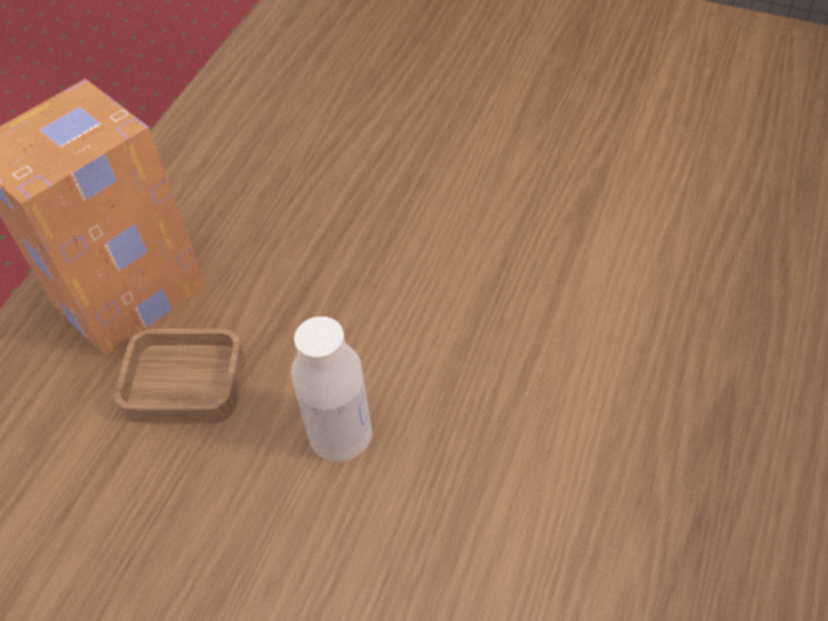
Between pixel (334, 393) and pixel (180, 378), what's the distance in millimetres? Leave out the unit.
167
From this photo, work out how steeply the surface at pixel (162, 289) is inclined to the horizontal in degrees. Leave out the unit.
90
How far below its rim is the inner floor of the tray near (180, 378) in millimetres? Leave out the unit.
16
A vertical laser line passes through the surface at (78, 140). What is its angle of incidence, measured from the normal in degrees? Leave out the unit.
0
